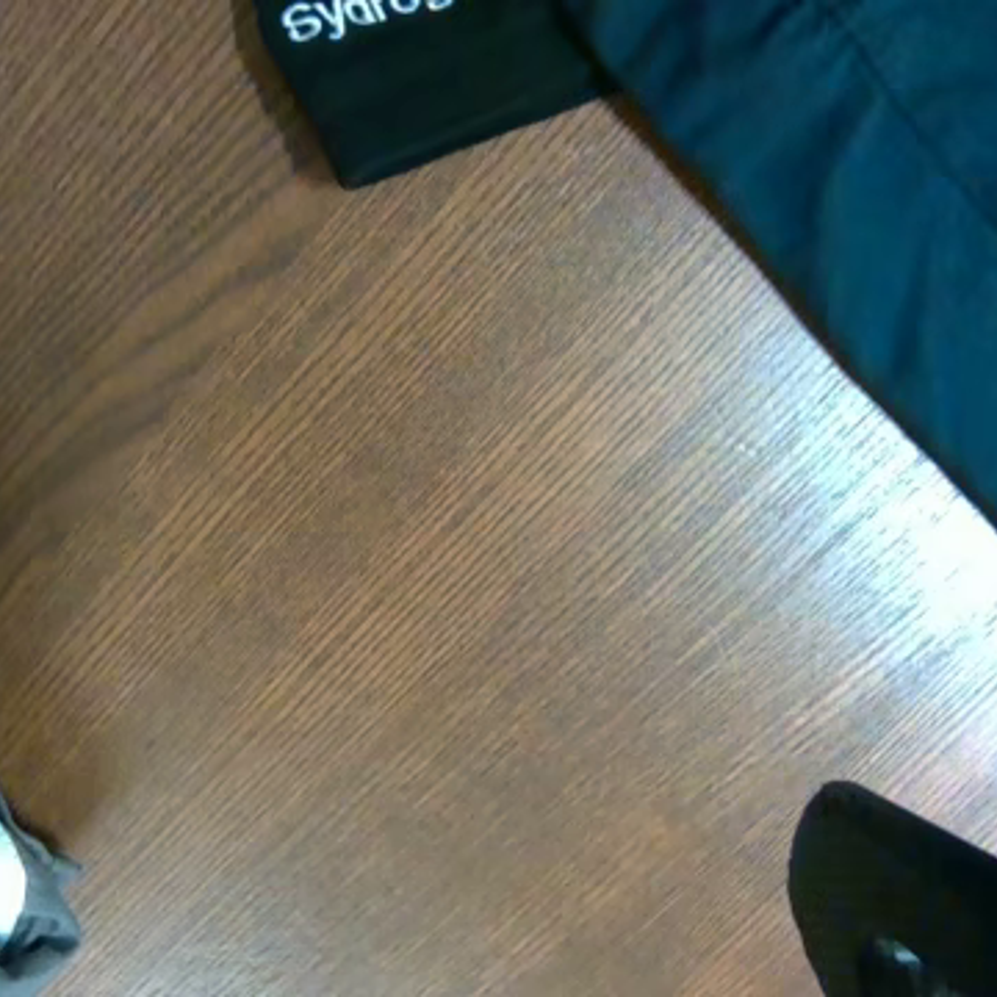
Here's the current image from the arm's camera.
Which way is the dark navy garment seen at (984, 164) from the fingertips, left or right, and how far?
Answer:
right by 0.144 m
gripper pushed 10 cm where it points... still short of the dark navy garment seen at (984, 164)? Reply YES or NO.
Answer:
YES
